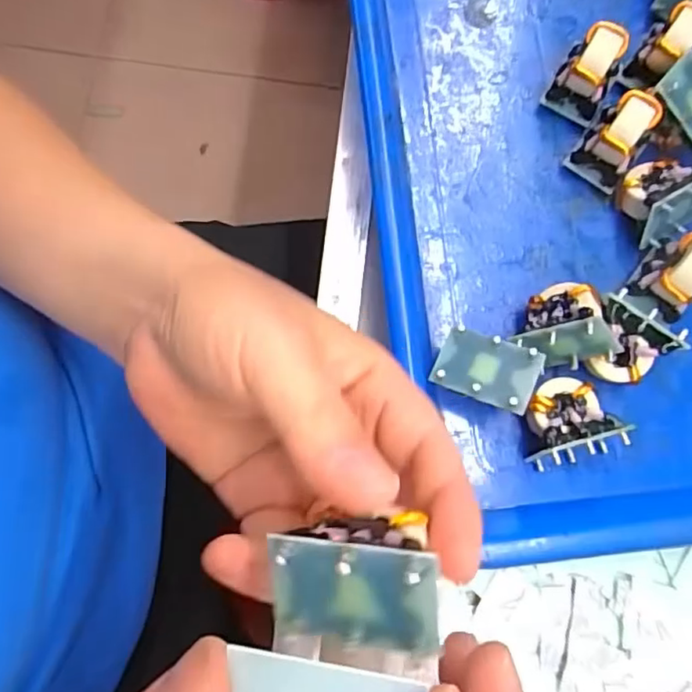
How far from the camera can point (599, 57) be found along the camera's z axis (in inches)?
10.29

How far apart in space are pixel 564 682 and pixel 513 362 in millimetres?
129

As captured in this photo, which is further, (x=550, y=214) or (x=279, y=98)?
(x=279, y=98)

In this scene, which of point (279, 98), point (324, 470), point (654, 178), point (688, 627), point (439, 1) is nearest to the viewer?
point (324, 470)

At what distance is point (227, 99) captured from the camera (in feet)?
3.740

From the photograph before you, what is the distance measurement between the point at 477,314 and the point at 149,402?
0.495ft

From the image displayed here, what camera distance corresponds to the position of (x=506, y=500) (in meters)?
0.252

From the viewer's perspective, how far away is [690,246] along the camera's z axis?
0.814ft

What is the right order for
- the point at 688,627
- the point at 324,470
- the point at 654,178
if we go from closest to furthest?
the point at 324,470, the point at 688,627, the point at 654,178

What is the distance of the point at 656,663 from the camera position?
0.773 ft

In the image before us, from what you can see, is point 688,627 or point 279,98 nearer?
point 688,627

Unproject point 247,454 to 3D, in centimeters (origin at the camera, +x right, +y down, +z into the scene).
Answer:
(-3.1, 3.5, 18.9)

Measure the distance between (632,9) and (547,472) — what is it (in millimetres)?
237

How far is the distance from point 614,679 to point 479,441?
0.105m

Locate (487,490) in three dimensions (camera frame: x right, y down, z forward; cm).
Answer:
(6.0, 6.2, 25.3)

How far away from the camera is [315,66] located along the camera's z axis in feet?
3.789

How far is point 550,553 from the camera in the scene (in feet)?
0.745

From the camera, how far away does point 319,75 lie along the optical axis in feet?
3.707

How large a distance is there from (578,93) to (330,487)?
23.4 centimetres

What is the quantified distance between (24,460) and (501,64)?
292 mm

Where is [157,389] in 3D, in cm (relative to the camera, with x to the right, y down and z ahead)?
(-6.0, 1.4, 18.9)

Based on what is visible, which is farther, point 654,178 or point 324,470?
point 654,178

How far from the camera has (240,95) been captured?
44.49 inches
